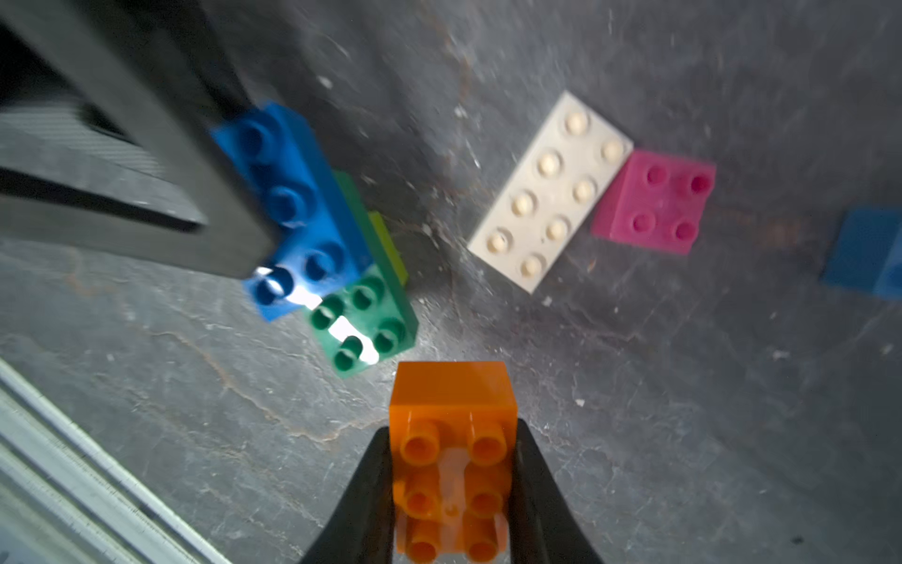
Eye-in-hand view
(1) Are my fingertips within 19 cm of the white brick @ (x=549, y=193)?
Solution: yes
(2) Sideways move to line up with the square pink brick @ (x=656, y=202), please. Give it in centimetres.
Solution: Roughly 8 cm right.
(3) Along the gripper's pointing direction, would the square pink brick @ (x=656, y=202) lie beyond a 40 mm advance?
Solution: yes
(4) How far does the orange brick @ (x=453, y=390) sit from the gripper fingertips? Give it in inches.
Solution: That's about 1 in.
